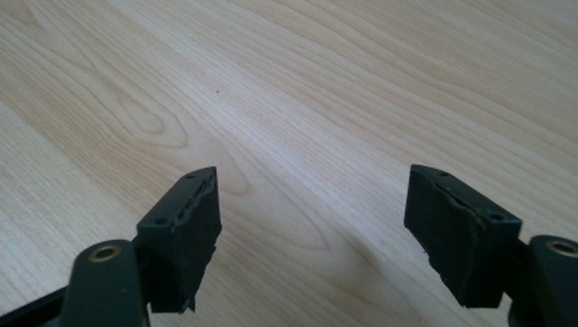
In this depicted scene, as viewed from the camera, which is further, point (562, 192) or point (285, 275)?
point (562, 192)

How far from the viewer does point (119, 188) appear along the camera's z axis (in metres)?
0.121

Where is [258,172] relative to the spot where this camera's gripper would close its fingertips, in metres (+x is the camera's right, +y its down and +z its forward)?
(-0.022, -0.005, 0.019)

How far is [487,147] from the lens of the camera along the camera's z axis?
0.498ft

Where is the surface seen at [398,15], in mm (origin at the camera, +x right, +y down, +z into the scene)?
(76, -102, 201)

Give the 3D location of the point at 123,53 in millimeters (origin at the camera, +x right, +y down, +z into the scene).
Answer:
(-88, -59, 158)

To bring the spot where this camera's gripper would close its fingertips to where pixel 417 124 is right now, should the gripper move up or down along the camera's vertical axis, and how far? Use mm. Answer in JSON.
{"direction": "up", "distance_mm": 29}

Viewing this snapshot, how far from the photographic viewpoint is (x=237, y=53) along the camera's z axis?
0.547 feet

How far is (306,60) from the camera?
0.170 meters

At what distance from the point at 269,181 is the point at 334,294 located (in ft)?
0.171

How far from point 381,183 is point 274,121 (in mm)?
58

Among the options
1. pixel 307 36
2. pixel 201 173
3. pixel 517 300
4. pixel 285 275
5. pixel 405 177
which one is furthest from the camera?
pixel 307 36

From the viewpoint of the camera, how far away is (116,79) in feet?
0.488

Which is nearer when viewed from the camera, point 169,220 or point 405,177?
point 169,220

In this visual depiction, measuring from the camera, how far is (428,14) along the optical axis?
0.204m

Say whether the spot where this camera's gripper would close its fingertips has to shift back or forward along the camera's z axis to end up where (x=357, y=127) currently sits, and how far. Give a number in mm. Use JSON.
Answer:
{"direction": "forward", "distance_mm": 37}

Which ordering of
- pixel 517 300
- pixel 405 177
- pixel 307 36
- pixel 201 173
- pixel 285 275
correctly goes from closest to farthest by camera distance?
1. pixel 517 300
2. pixel 201 173
3. pixel 285 275
4. pixel 405 177
5. pixel 307 36

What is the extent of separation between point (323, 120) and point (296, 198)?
45 mm

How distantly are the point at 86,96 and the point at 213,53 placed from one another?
0.067 m

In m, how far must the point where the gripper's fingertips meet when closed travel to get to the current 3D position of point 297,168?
0.023

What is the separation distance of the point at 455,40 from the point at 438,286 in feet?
0.525

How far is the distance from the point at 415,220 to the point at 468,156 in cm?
7.8

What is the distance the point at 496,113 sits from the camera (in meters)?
0.164

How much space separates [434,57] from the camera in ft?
0.599

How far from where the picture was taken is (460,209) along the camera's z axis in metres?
0.072

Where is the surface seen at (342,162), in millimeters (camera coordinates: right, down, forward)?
(26, -1, 138)

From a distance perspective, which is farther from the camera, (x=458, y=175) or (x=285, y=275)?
(x=458, y=175)
